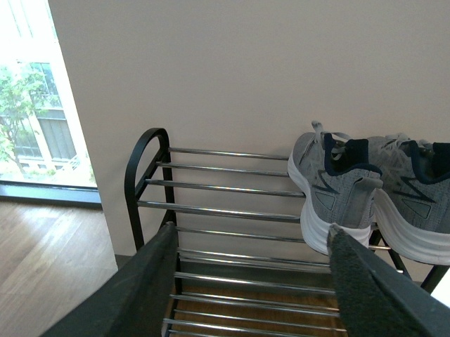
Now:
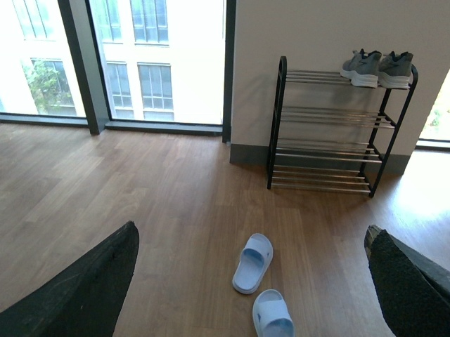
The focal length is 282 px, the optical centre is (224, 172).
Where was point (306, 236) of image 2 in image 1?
hidden
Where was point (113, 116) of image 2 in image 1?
hidden
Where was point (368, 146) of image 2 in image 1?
hidden
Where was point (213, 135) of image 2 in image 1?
hidden
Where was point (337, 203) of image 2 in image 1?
hidden
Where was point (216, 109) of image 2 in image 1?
hidden
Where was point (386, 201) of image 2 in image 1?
hidden
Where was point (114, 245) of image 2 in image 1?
on the gripper
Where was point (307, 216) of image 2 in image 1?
hidden
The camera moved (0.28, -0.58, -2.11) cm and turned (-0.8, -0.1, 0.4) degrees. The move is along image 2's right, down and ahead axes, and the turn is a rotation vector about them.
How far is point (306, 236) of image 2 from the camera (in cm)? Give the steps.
In image 1: hidden, so can't triangulate
Depth by eye ≈ 92.0 cm
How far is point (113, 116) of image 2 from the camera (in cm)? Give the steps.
In image 1: hidden, so can't triangulate
Depth by eye ≈ 179.0 cm
